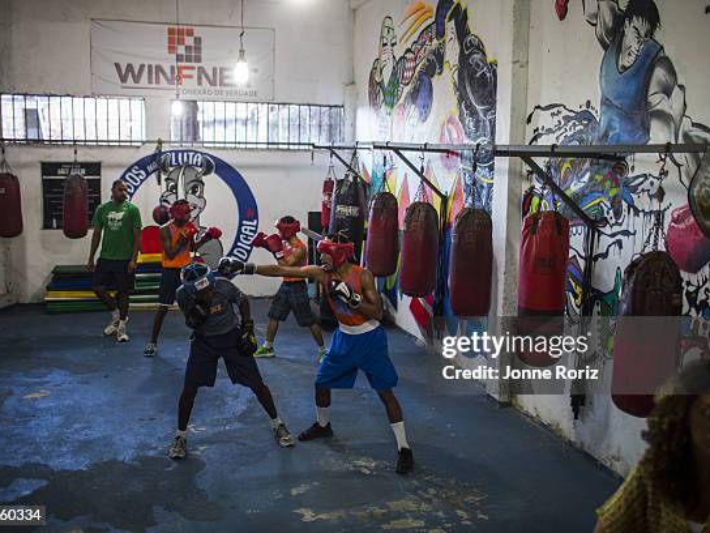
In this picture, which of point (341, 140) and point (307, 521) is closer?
point (307, 521)

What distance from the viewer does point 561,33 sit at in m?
5.71

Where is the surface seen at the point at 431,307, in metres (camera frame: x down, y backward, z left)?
(0.46, -8.41, -0.86)

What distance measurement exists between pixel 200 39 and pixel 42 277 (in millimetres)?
4085

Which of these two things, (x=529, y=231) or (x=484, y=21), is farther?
(x=484, y=21)

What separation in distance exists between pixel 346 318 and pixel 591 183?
202 centimetres

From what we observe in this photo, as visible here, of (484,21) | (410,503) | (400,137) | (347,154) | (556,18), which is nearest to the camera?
(410,503)

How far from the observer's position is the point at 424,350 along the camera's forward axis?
332 inches

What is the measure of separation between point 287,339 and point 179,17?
5101mm

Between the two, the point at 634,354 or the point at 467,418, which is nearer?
the point at 634,354

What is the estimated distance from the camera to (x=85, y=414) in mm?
6172

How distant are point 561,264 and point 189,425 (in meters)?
3.13

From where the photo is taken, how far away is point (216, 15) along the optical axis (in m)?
10.8

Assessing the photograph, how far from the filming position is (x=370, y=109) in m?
10.6

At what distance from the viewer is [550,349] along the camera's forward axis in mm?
5422

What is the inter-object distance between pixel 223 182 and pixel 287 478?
6805 millimetres

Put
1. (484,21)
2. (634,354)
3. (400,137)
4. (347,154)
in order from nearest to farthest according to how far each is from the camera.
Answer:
(634,354) < (484,21) < (400,137) < (347,154)

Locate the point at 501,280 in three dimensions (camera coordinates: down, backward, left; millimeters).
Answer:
(118, -6465, -1267)

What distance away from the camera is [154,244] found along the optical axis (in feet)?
35.2

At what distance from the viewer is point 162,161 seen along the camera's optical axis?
35.3ft

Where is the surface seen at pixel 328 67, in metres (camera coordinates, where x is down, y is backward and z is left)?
(-2.98, -11.23, 0.40)

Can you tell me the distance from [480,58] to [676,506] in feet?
18.4

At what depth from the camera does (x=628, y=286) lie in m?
3.92
